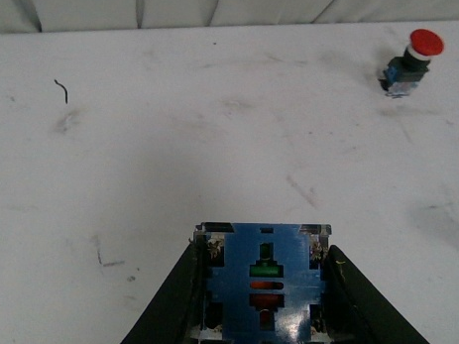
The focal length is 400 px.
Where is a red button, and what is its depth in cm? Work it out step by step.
Location: (427, 44)
Edges: (411, 42), (443, 42)
Apparent size = 443 − 411 = 32 px
True size ≈ 3.4 cm
Depth = focal length × true size ÷ apparent size = 400 × 3.4 ÷ 32 = 42.5 cm
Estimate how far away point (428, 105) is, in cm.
47.3
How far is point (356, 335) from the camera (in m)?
0.076
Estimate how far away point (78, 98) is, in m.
0.405
